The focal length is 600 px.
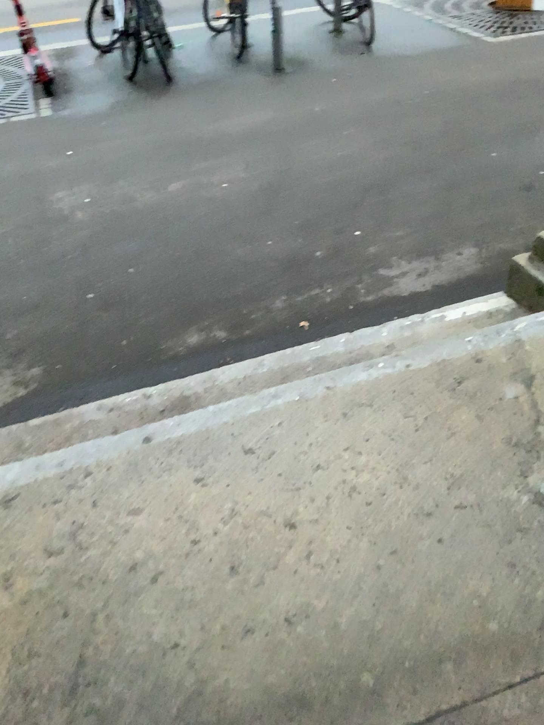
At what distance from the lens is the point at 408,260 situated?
272 cm

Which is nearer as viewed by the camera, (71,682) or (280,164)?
(71,682)

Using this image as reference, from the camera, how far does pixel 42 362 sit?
7.58ft

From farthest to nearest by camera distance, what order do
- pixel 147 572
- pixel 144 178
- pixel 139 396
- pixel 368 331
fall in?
pixel 144 178 → pixel 368 331 → pixel 139 396 → pixel 147 572

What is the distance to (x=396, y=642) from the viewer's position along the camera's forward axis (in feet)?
3.99

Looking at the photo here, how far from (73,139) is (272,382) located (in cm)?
311

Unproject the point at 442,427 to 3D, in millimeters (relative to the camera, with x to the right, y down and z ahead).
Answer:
(472, 201, 1649)

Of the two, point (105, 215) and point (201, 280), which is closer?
point (201, 280)

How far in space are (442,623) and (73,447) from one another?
3.59 feet

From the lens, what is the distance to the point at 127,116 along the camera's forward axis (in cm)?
463

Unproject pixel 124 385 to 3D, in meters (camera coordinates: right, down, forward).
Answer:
(-0.52, 0.11, 2.15)

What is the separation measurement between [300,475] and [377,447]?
0.23 m

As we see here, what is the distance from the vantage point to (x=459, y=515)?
1.43 metres

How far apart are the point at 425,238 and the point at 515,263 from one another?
67cm

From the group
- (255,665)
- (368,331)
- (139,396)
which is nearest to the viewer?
(255,665)

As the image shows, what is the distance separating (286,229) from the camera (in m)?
3.02

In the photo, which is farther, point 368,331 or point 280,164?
point 280,164

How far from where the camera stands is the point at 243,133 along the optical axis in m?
4.16

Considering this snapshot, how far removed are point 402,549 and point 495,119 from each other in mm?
3554

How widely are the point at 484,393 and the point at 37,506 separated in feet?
4.16

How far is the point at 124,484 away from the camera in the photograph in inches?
62.4

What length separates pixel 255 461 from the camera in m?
1.61

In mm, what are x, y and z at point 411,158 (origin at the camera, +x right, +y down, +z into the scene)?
(846, -1185, 3615)
